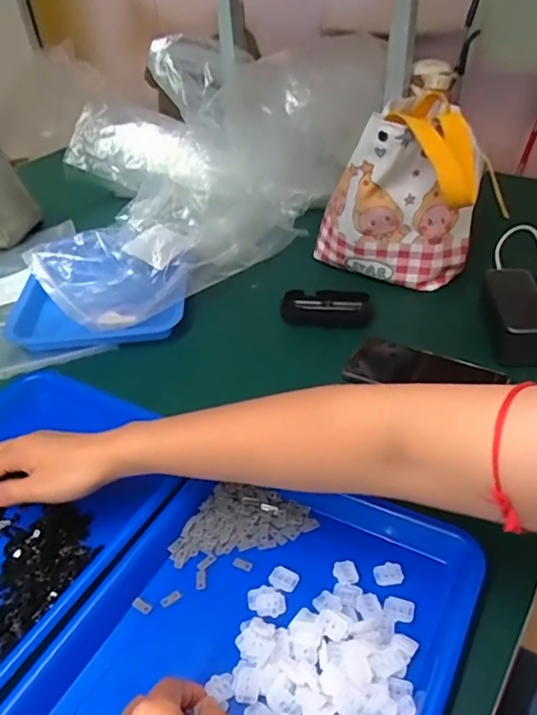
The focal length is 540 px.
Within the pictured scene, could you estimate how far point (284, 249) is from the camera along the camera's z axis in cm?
81.1

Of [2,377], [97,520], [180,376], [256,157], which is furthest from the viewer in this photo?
[256,157]

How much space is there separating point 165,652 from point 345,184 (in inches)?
21.47

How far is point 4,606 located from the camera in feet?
1.296

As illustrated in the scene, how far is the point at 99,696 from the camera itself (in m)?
0.349

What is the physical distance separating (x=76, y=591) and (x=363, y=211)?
0.519 meters

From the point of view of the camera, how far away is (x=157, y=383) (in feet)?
2.300

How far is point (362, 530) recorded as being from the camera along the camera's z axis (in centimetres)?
43.2

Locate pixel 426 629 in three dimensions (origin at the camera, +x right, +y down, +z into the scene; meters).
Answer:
(0.113, 0.195, 0.362)

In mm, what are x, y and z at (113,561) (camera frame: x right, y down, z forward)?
(-126, 168, 423)

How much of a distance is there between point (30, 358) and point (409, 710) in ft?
1.853

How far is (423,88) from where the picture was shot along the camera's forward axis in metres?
0.875

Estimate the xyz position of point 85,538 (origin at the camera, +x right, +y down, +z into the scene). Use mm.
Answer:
(-156, 155, 443)

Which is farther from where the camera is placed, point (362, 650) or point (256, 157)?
point (256, 157)

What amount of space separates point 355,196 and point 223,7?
0.542 m

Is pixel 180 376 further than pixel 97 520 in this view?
Yes

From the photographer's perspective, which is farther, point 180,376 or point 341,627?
point 180,376

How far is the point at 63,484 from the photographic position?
1.312 ft

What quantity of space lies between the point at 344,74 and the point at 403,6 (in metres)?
0.122

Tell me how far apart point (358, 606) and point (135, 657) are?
167 mm

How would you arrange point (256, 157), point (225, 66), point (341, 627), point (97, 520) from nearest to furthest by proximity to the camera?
point (341, 627)
point (97, 520)
point (256, 157)
point (225, 66)

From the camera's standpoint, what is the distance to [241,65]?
1.017 meters

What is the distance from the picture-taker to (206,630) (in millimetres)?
376
